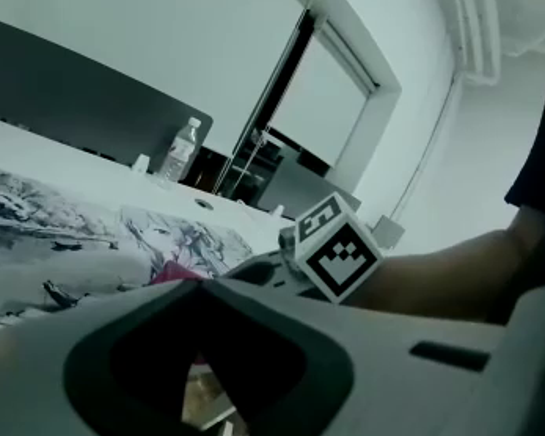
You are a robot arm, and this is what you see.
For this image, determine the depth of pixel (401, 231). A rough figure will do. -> 2.46 m
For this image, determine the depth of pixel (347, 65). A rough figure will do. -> 1.29 m
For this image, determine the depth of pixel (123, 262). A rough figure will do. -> 0.31 m
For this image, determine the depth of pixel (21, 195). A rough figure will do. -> 0.24 m
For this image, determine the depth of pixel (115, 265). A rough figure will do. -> 0.29 m
